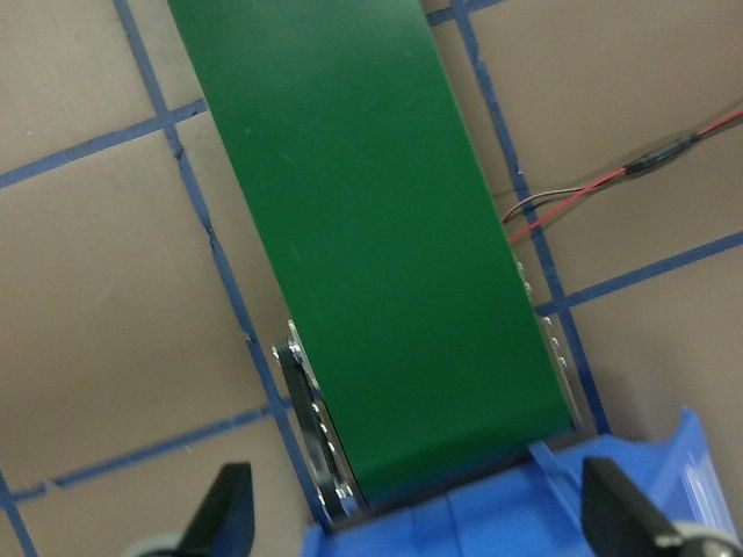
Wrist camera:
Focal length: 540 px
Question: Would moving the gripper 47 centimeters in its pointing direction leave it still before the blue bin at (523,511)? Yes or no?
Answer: no

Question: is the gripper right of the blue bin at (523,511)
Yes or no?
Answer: no

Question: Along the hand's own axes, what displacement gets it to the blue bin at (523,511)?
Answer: right 8.7 centimeters, down 11.5 centimeters, forward 18.9 centimeters

